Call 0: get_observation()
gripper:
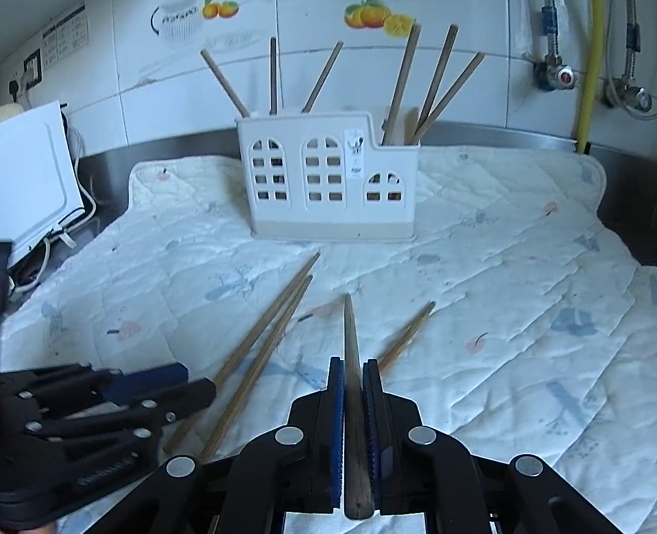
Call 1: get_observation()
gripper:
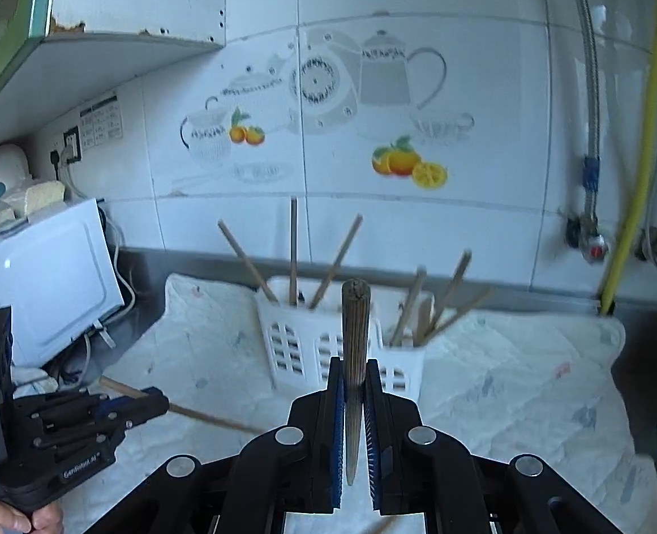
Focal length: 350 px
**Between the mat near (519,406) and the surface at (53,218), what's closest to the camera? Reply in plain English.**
Of the mat near (519,406) and the surface at (53,218), the lower depth value goes to the mat near (519,406).

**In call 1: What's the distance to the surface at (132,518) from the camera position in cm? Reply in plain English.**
Looking through the camera, the surface at (132,518) is about 4.6 cm away.

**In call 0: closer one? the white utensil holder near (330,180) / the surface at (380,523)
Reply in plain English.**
Comparing the white utensil holder near (330,180) with the surface at (380,523), the nearer to the camera is the surface at (380,523).

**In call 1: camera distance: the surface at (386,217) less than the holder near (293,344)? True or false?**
false

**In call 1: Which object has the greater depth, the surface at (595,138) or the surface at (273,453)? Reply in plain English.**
For the surface at (595,138) versus the surface at (273,453), the deeper object is the surface at (595,138).

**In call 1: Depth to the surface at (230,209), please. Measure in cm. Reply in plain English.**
Relative to the camera, the surface at (230,209) sits at a depth of 56.2 cm.

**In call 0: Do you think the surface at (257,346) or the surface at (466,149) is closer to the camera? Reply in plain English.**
When the surface at (257,346) and the surface at (466,149) are compared by distance to the camera, the closer is the surface at (257,346).

